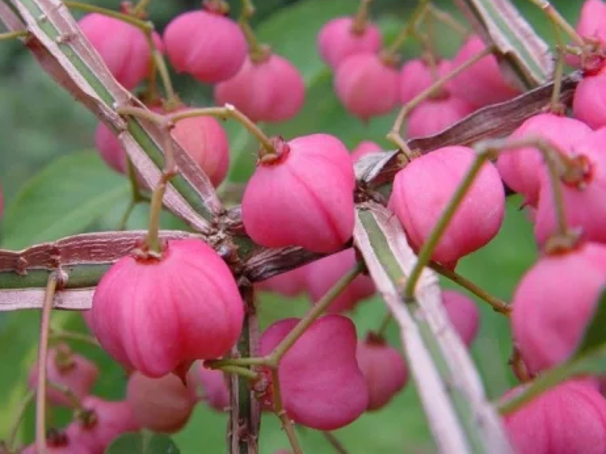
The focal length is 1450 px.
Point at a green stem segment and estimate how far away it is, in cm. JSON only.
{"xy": [442, 226], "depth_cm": 11.3}
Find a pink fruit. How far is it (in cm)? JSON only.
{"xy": [168, 309], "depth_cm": 12.4}
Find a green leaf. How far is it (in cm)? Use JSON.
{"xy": [62, 200], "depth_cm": 20.4}
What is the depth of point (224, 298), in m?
0.12
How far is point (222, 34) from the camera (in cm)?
17.1
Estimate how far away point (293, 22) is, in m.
0.23
